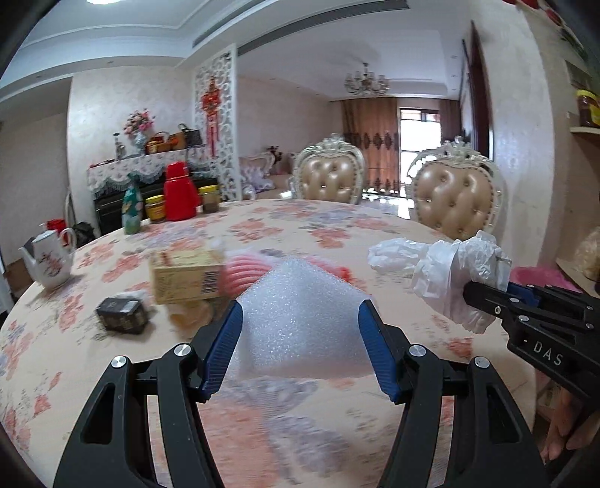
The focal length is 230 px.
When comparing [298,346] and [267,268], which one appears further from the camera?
[267,268]

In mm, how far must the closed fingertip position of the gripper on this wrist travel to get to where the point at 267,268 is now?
187

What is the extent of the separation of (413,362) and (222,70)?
3.082 m

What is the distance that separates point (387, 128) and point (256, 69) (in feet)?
10.889

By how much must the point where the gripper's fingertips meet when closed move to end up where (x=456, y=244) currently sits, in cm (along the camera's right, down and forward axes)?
(11.6, -3.7, 1.5)

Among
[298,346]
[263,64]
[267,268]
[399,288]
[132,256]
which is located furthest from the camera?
[263,64]

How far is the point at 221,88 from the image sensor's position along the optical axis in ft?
6.996

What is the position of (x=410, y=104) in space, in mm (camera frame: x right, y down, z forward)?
(2498, -3321, 4188)

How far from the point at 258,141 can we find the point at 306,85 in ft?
6.034

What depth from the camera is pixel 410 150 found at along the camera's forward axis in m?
4.639

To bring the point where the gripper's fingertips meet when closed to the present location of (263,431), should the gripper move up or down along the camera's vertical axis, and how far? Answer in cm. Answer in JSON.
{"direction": "down", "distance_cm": 12.4}

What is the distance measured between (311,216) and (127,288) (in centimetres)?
61.3

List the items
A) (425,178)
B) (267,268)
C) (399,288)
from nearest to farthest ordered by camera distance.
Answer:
(267,268) < (399,288) < (425,178)

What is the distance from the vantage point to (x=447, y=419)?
13.8 centimetres

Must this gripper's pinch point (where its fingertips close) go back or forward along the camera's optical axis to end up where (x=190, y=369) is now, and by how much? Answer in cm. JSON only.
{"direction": "back", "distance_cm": 6.6}

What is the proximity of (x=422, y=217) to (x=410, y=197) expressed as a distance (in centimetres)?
12.3

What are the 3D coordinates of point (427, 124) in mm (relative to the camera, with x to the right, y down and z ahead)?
(2861, -2823, 4165)

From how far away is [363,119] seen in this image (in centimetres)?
498.8

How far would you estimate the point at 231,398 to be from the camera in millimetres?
184

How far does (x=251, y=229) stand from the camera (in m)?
0.688

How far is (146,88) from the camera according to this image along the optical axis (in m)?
1.880

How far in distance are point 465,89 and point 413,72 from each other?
110.2 centimetres

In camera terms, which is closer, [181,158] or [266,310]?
[266,310]

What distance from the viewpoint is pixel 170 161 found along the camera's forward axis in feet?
7.345

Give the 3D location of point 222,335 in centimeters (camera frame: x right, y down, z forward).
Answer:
(-3.2, 3.5, 8.4)

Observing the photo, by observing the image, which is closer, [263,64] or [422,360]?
[422,360]

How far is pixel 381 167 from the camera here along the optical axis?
5202 millimetres
